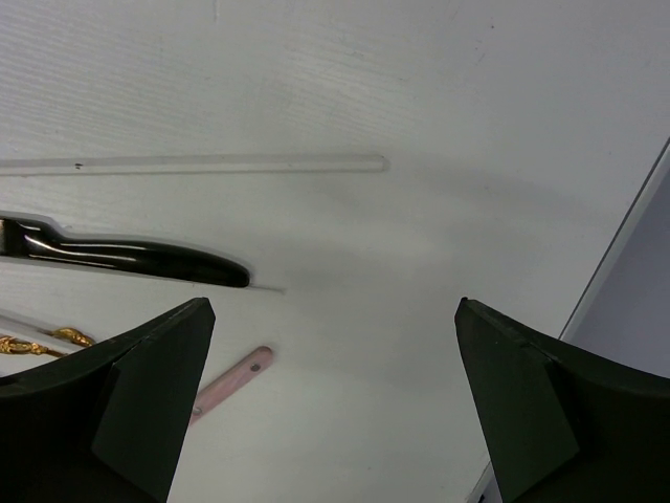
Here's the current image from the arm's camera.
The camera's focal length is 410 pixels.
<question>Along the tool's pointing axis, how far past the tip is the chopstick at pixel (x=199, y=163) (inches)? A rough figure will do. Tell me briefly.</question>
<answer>About 3 in along the axis.</answer>
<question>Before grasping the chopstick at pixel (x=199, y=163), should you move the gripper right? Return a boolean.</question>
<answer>False</answer>
